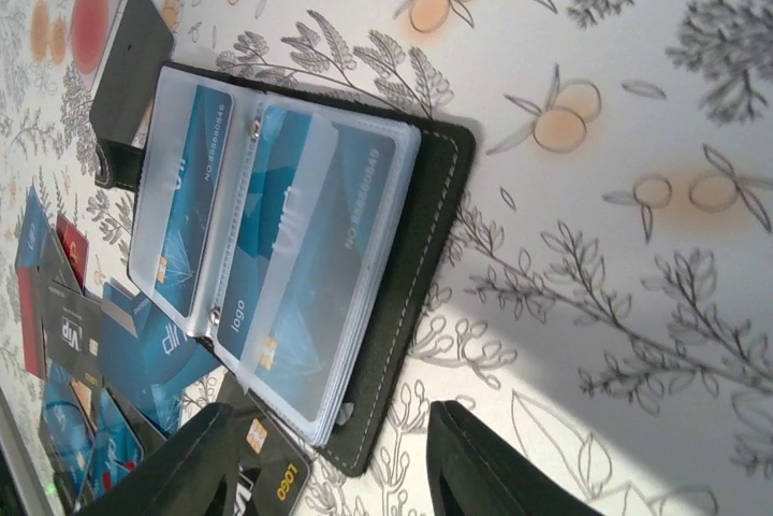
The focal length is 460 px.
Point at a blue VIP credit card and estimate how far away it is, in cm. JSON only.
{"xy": [212, 110], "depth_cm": 16.4}
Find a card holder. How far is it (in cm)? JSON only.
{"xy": [442, 161], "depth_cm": 11.3}
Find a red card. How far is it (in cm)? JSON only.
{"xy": [72, 239], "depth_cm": 29.3}
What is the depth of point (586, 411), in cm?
9.8
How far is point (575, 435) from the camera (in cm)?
9.9
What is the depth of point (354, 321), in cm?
12.7
